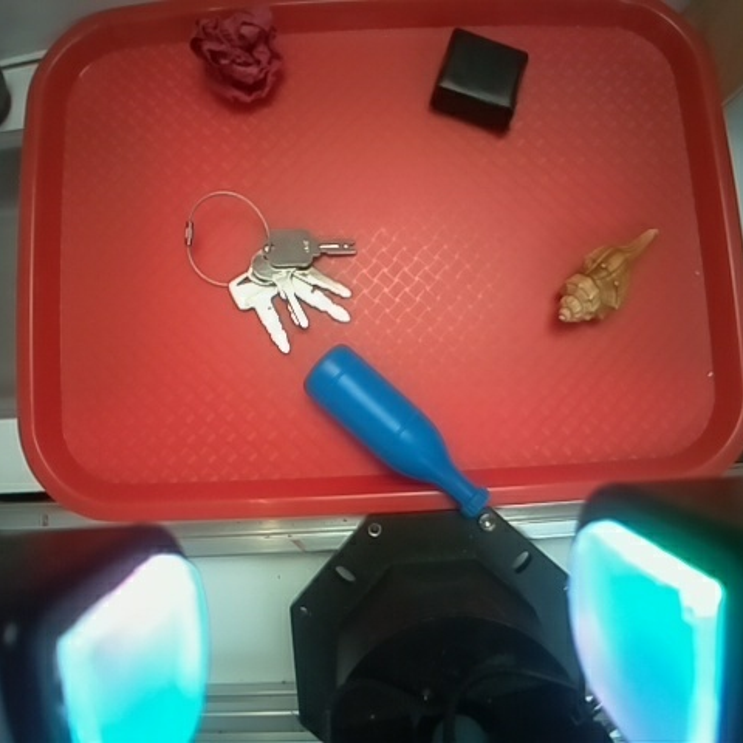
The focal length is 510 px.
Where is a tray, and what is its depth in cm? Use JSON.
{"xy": [79, 449], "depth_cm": 28.8}
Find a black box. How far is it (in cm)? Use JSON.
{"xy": [480, 79], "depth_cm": 28.8}
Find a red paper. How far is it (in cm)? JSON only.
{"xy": [240, 53], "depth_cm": 28.1}
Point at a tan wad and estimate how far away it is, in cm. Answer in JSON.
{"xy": [604, 279], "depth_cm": 26.5}
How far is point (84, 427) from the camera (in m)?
0.289
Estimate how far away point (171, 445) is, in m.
0.290
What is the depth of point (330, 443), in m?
0.290
